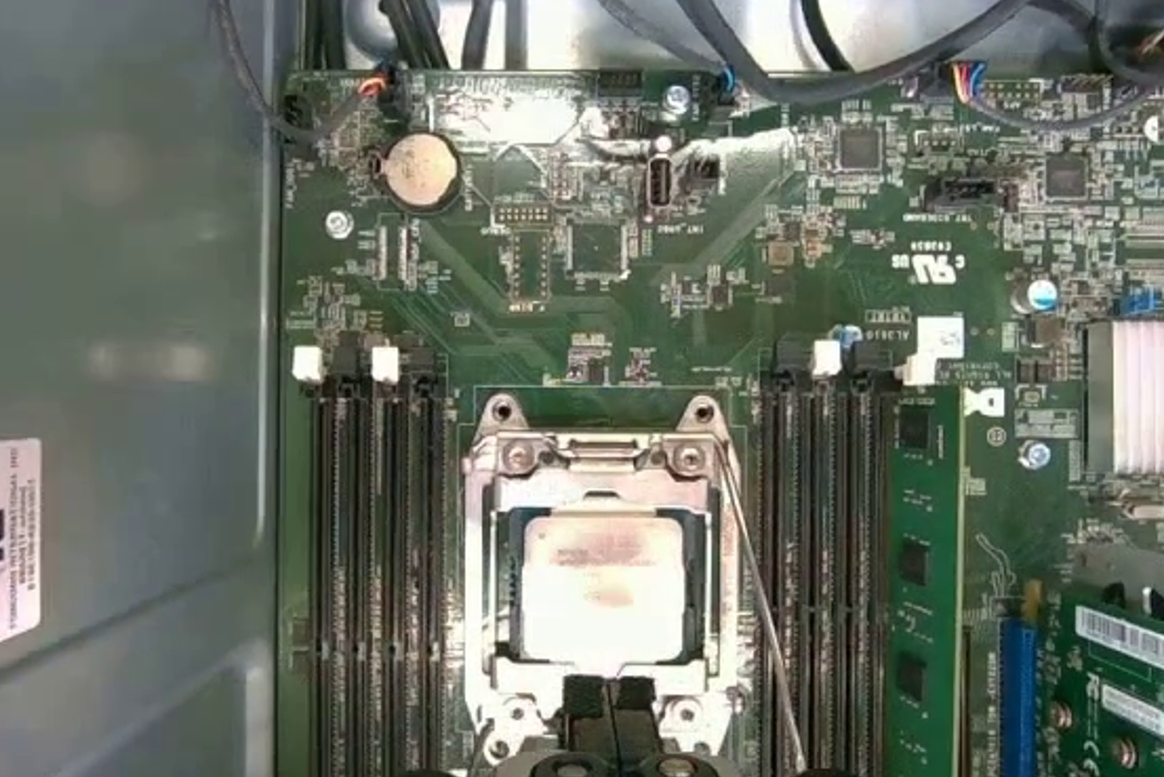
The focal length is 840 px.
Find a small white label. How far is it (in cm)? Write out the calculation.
Position in the image: (3, 580)
Edges: (1, 641), (5, 441)
Apparent span = √((5 - 1)² + (641 - 441)²) = 200 px
Actual span ≈ 3.0 cm
Distance = focal length × actual span / apparent span = 840 × 3.0 / 200 = 12.6 cm
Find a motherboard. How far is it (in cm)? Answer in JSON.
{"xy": [634, 333], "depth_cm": 23.3}
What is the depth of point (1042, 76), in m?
0.23
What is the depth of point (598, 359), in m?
0.23
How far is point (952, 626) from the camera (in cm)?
19.9
